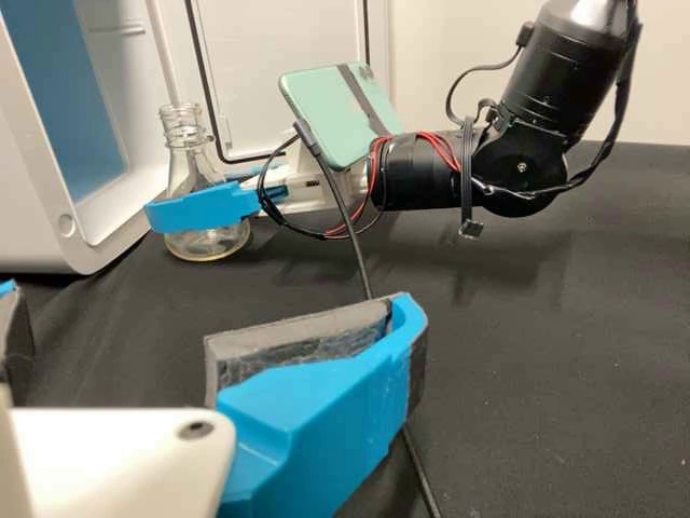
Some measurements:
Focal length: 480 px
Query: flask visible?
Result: Yes
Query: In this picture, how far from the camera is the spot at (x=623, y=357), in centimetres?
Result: 29.2 cm
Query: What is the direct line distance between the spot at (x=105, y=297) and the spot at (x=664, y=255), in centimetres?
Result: 44.4 cm
